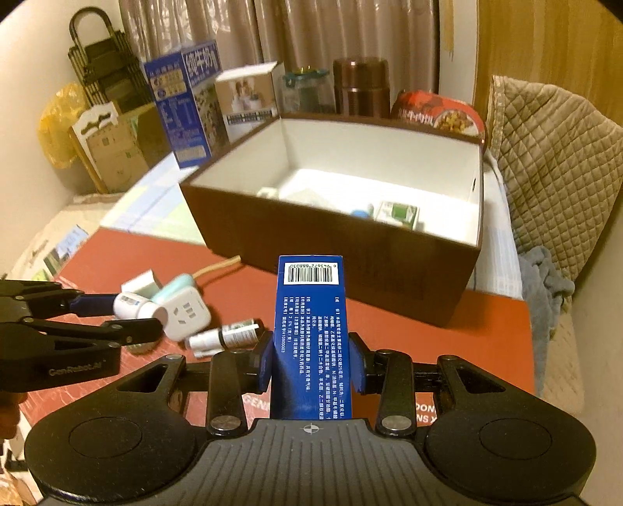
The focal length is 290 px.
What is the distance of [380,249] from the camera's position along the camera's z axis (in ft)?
0.807

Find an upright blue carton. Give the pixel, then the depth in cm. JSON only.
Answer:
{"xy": [312, 335], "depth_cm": 12.9}

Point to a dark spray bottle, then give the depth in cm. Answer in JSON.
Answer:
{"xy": [229, 336], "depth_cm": 28.7}

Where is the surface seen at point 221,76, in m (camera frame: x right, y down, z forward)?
(-0.198, -0.427, 0.521)

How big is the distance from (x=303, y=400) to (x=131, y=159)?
4.499 ft

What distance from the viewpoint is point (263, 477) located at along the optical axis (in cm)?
4.2

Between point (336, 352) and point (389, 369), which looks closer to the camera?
point (389, 369)

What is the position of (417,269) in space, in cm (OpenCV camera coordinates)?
(9.3, 0.0, 24.1)

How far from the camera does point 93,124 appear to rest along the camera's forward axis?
109.2cm

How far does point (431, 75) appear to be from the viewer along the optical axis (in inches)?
41.94

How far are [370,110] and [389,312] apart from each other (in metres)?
0.402

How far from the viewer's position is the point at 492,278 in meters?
0.314

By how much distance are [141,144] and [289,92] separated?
2.896 ft

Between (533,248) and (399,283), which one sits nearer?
(399,283)

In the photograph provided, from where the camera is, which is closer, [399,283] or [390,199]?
[399,283]

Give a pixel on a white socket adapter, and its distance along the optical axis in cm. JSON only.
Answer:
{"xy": [186, 314], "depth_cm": 29.6}

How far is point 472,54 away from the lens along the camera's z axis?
1.440ft

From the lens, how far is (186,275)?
34.6cm

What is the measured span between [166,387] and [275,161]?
48.1 cm

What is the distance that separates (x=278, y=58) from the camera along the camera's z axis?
1183mm
